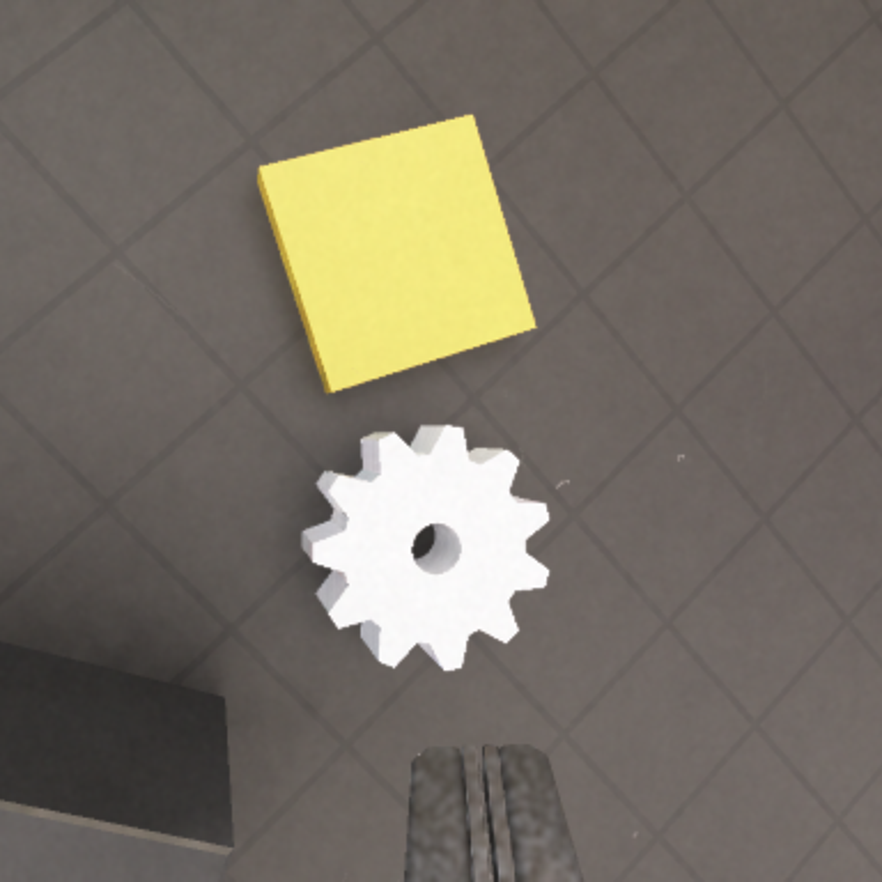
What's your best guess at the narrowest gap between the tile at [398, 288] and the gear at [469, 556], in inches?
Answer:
0.5
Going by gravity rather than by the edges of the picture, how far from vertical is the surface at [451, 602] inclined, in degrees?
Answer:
90
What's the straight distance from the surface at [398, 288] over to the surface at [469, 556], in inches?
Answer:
2.5
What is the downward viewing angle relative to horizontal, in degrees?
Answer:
74
